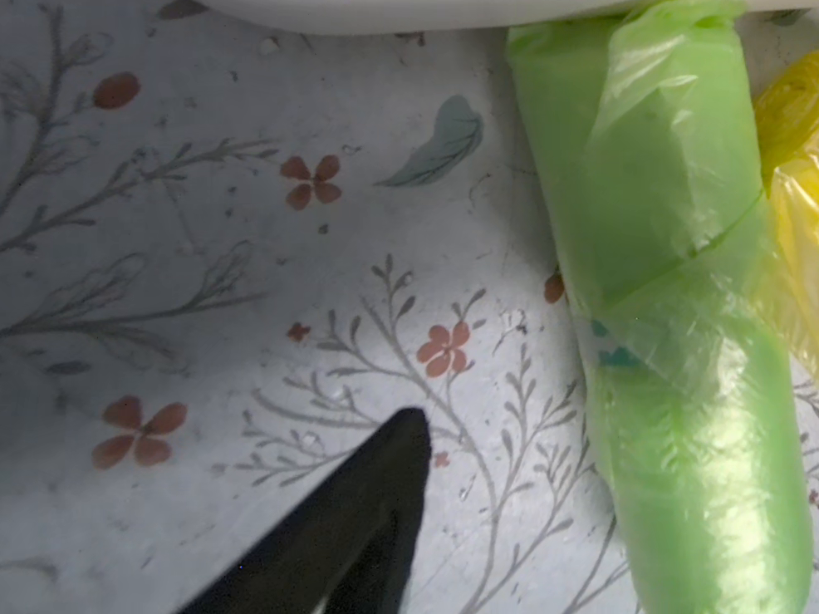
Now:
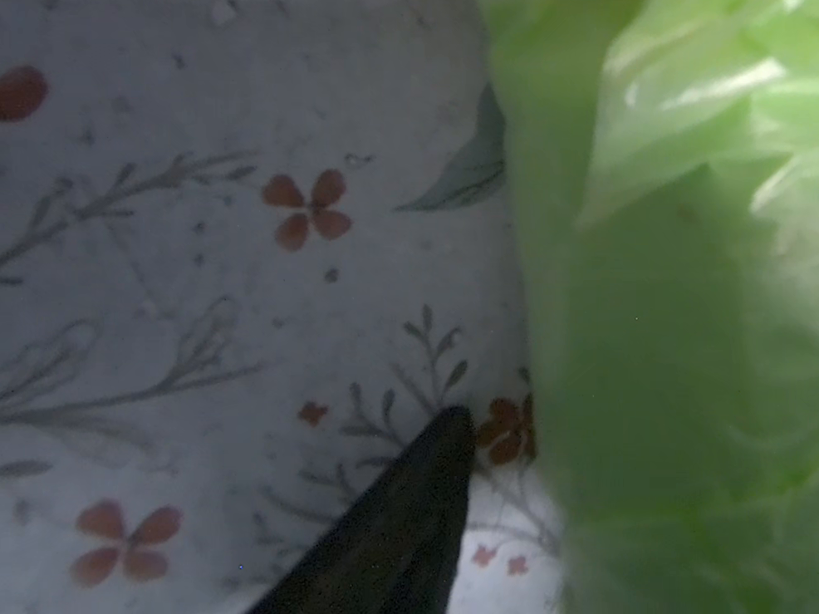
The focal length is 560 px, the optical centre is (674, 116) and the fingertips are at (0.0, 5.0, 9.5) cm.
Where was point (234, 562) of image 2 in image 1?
[224, 450]
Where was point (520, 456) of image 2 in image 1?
[448, 371]
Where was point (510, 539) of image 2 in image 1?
[439, 438]
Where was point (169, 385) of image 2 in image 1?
[193, 306]
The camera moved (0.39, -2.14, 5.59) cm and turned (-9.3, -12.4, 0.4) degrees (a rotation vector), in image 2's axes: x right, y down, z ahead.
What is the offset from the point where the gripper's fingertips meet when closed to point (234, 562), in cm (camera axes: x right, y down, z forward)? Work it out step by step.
Same point in image 1: (224, 450)
Lens distortion: small
Corrected for the turn = (224, 450) rotated by (9.3, 12.4, -0.4) degrees = (421, 307)
Parallax in y = 307 - 562 = -255 px
Pixels from centre = 307 - 116 = 191 px
Depth = (focal length * move down - pixels from centre * move ahead) / parallax = (560 * (-2.14) - 191 * 5.59) / (-255) = (-1198.4 - 1067.69) / (-255) = -2266.09 / (-255) = 8.9 cm
Right of the camera ≈ -7.0 cm
Down from the camera ≈ 6.7 cm
From the fingertips = (right, down, depth) - fingertips = (-7.0, 6.7, 8.9) - (0.0, 5.0, 9.5) = (-7.0, 1.7, -0.6) cm
Between the fingers? no
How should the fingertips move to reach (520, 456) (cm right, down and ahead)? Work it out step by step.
Same point in image 1: (448, 371)
Lens distortion: small
Corrected for the turn = (448, 371) rotated by (9.3, 12.4, -0.4) degrees = (589, 258)
Parallax in y = 258 - 456 = -198 px
Pixels from centre = 258 - 116 = 142 px
Depth = (focal length * move down - pixels from centre * move ahead) / parallax = (560 * (-2.14) - 142 * 5.59) / (-198) = (-1198.4 - 793.78) / (-198) = -1992.18 / (-198) = 10.1 cm
Right of the camera ≈ -2.8 cm
Down from the camera ≈ 5.8 cm
From the fingertips = (right, down, depth) - fingertips = (-2.8, 5.8, 10.1) - (0.0, 5.0, 9.5) = (-2.8, 0.8, 0.6) cm
Between the fingers? maybe
